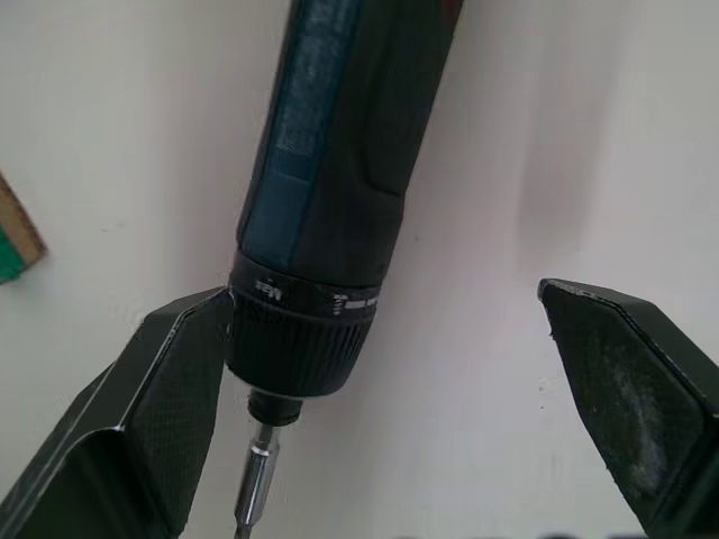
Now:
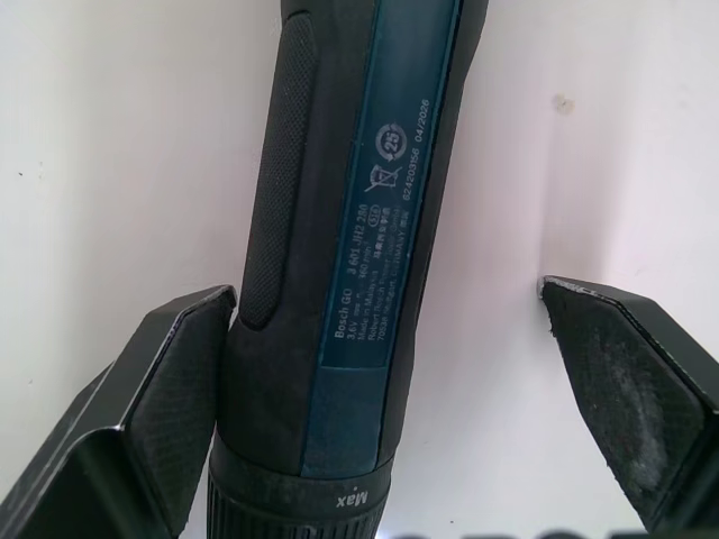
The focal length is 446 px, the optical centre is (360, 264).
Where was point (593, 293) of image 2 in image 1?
on the gripper
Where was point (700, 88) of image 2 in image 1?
out of view
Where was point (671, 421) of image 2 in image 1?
on the gripper
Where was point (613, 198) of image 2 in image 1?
out of view
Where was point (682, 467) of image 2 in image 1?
on the gripper
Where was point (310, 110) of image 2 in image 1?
moved
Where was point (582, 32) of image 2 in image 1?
out of view
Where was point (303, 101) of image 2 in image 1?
moved
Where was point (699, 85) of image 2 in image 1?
out of view
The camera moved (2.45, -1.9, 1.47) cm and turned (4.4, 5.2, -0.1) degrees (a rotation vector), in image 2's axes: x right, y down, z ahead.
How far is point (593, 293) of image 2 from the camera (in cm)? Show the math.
Match in image 1: it moves with the camera, so can't triangulate
Depth by eye ≈ 8.1 cm
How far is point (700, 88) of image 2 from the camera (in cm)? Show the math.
Match in image 1: out of view, so can't triangulate
Depth by eye ≈ 10.4 cm
